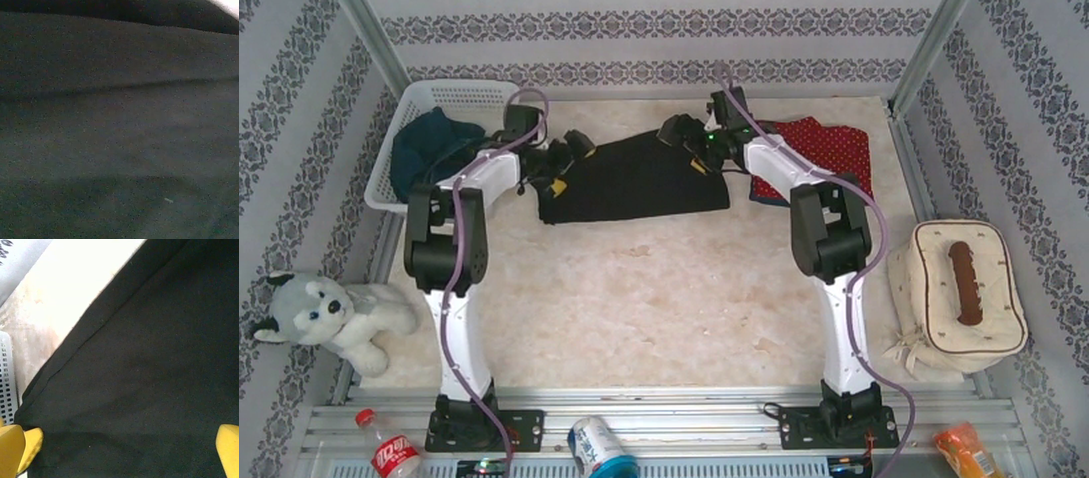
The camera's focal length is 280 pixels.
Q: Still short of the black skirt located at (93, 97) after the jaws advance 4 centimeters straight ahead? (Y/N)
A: Y
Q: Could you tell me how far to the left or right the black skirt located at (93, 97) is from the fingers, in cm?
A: left by 1.3
